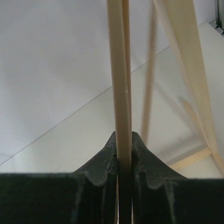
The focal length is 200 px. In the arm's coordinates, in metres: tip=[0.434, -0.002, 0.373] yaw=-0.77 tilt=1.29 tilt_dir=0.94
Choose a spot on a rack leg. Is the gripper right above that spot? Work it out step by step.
Rack leg: at (119, 93)
Going straight down, the gripper lands at: (194, 170)
Offset right in the picture ≈ 0.023 m (as if seen from straight overhead; perspective puts the point's pixel left of the landing spot)
Offset up in the picture ≈ 0.003 m
Picture right, in the arm's axes = (cos(yaw), sin(yaw)) = (cos(-0.77), sin(-0.77)) = (0.718, -0.696)
Picture up, in the arm's axes = (-sin(yaw), cos(yaw)) = (0.696, 0.718)
Move = offset right * picture right + offset up * picture up = 0.023 * (0.718, -0.696) + 0.003 * (0.696, 0.718) = (0.019, -0.014) m
New position = tip + move = (0.434, -0.002) + (0.019, -0.014) = (0.453, -0.016) m
Distance to move = sqrt(0.019^2 + (-0.014)^2) = 0.024 m
Lined up (within 0.02 m)? 0.024 >= 0.02, so no
